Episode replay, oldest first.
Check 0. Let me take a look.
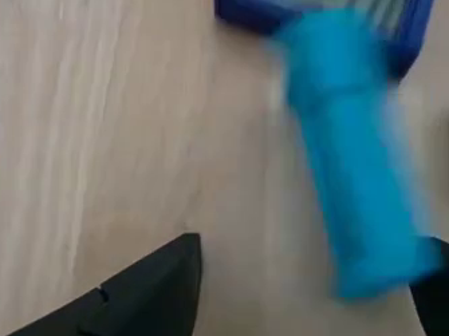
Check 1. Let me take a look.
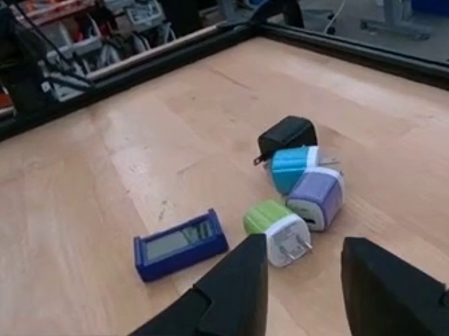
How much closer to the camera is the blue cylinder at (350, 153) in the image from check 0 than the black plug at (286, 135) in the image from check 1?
25 cm
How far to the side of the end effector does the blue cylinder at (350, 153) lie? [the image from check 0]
right by 1 cm
